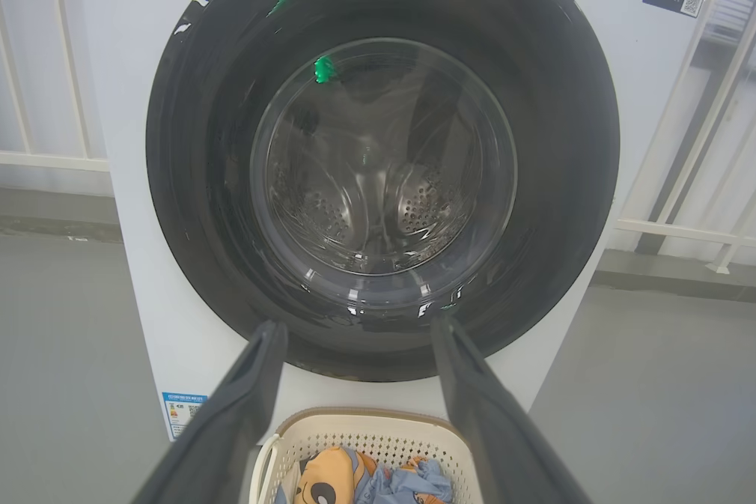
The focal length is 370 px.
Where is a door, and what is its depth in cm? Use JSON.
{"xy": [564, 188], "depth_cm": 38.7}
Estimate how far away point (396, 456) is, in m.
0.57
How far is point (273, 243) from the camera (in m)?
0.45
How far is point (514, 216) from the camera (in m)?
0.41
